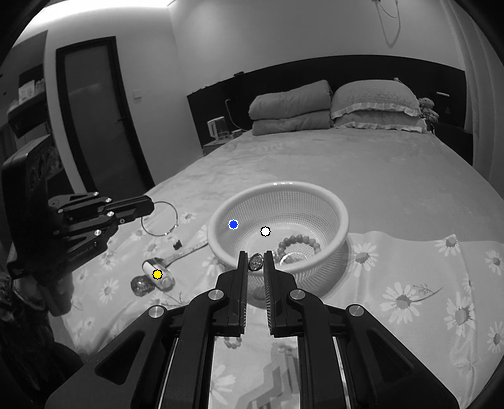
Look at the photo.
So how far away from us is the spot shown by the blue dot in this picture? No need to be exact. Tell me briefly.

Estimated at 349 mm.

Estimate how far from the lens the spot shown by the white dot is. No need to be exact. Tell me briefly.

Its depth is about 373 mm.

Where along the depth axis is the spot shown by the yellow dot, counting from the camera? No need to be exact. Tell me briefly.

298 mm or so.

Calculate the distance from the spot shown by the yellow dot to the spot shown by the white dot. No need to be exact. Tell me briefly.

It comes to 218 mm.

